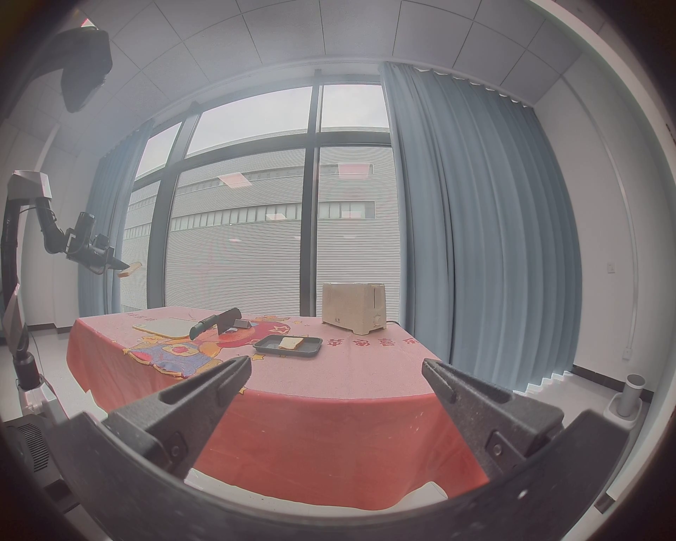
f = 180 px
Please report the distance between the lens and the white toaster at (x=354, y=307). 58.0 centimetres.
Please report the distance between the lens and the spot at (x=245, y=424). 22.1 centimetres.
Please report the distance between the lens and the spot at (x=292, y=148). 122.5 centimetres.
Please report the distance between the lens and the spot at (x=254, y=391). 23.8 centimetres.
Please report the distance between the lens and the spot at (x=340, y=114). 122.8 centimetres.
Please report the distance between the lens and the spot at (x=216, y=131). 133.6 centimetres.
